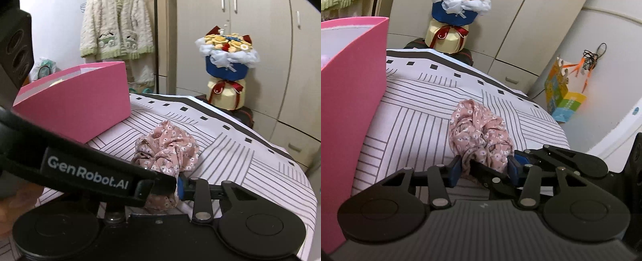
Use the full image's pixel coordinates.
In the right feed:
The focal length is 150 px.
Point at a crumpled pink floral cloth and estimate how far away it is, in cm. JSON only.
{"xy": [479, 138], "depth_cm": 14.5}
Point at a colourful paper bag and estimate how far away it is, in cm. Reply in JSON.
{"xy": [564, 94], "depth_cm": 53.3}
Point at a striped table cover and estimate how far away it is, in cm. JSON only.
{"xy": [411, 120], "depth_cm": 18.3}
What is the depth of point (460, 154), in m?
0.140
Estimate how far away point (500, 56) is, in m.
0.852
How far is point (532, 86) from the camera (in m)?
1.034
